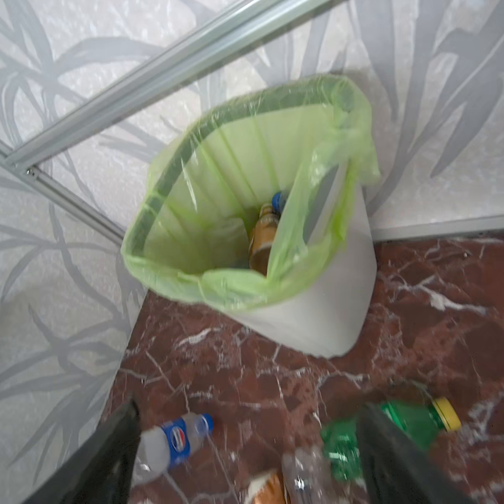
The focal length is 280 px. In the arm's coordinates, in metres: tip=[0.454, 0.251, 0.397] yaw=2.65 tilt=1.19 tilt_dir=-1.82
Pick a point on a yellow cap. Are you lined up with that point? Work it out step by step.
Yellow cap: pixel (449, 417)
Where the gripper would land if lowered vertically: (397, 466)
Offset right in the picture ≈ 0.072 m
Offset up in the picture ≈ 0.039 m
Picture right, in the arm's axes = (cos(yaw), sin(yaw)) = (cos(2.65), sin(2.65)) = (-0.882, 0.472)
Picture up, in the arm's axes = (-sin(yaw), cos(yaw)) = (-0.472, -0.882)
Move = offset right × picture right + offset up × picture up = 0.072 × (-0.882, 0.472) + 0.039 × (-0.472, -0.882) = (-0.082, 0.000) m
New position = tip + move = (0.454, 0.251) + (-0.082, 0.000) = (0.372, 0.251) m
Distance to move = √((-0.082)² + 0.000²) = 0.082 m
Lined up (within 0.02 m)? 0.082 ≥ 0.02, so no
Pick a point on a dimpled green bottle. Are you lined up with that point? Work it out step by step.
Dimpled green bottle: pixel (421, 421)
Where the gripper would land if lowered vertically: (397, 466)
Offset right in the picture ≈ 0.042 m
Offset up in the picture ≈ 0.037 m
Picture right, in the arm's axes = (cos(yaw), sin(yaw)) = (cos(2.65), sin(2.65)) = (-0.882, 0.472)
Picture up, in the arm's axes = (-sin(yaw), cos(yaw)) = (-0.472, -0.882)
Move = offset right × picture right + offset up × picture up = 0.042 × (-0.882, 0.472) + 0.037 × (-0.472, -0.882) = (-0.055, -0.013) m
New position = tip + move = (0.454, 0.251) + (-0.055, -0.013) = (0.399, 0.238) m
Distance to move = √((-0.055)² + (-0.013)²) = 0.057 m
Lined up (within 0.02 m)? 0.057 ≥ 0.02, so no
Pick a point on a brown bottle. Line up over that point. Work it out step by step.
Brown bottle: pixel (264, 232)
Where the gripper would land if lowered vertically: (397, 466)
Offset right in the picture ≈ -0.073 m
Offset up in the picture ≈ 0.251 m
Picture right, in the arm's axes = (cos(yaw), sin(yaw)) = (cos(2.65), sin(2.65)) = (-0.882, 0.472)
Picture up, in the arm's axes = (-sin(yaw), cos(yaw)) = (-0.472, -0.882)
Move = offset right × picture right + offset up × picture up = -0.073 × (-0.882, 0.472) + 0.251 × (-0.472, -0.882) = (-0.054, -0.256) m
New position = tip + move = (0.454, 0.251) + (-0.054, -0.256) = (0.400, -0.005) m
Distance to move = √((-0.054)² + (-0.256)²) = 0.262 m
Lined up already (within 0.02 m)? 0.262 ≥ 0.02, so no
